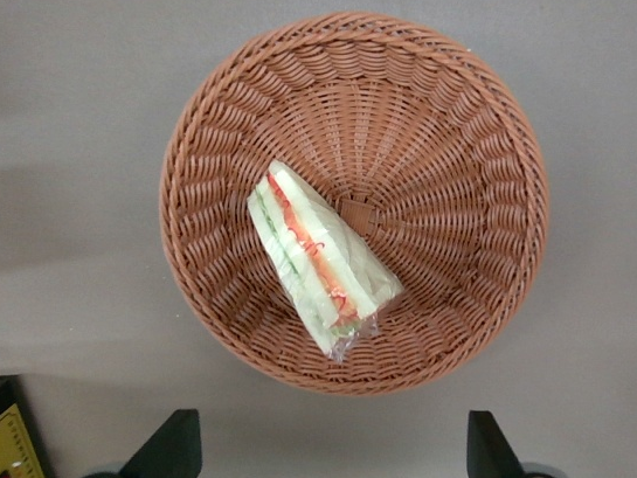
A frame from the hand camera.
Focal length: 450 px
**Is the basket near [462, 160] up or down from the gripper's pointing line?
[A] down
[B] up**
[B]

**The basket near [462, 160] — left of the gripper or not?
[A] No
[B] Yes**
[A]

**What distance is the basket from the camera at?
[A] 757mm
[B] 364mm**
[B]

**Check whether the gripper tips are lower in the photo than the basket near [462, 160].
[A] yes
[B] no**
[A]

